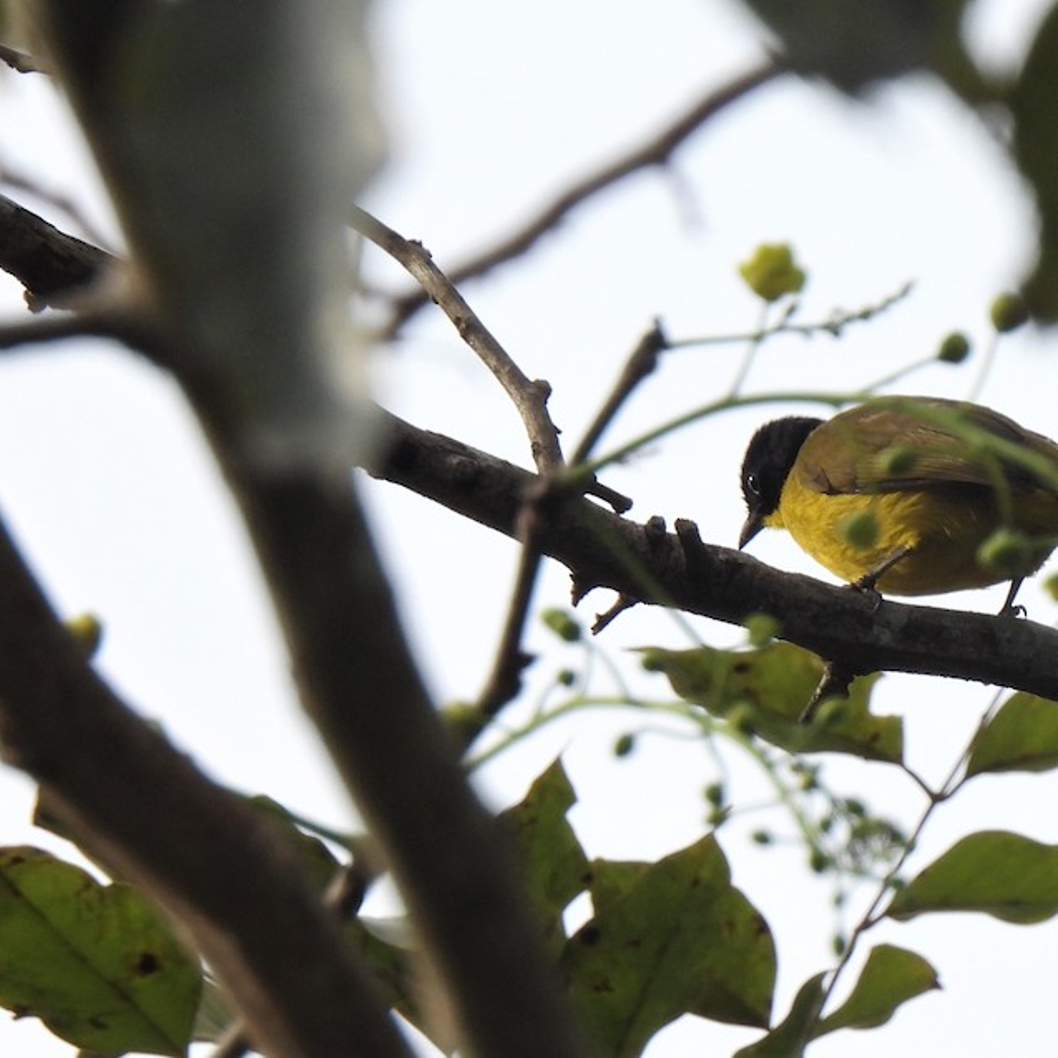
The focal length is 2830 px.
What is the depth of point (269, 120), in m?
0.530
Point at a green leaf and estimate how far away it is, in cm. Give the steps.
Pixel: (781, 700)
Endpoints: (643, 651), (904, 741)
Apparent size = sqrt((904 - 643)^2 + (741 - 651)^2) = 276 px
Real size: about 9.2 cm
Distance from the camera = focal length * real size / apparent size = 2830 * 9.2 / 276 = 94.3 cm
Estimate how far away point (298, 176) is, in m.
0.527
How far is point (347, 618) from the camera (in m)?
0.569
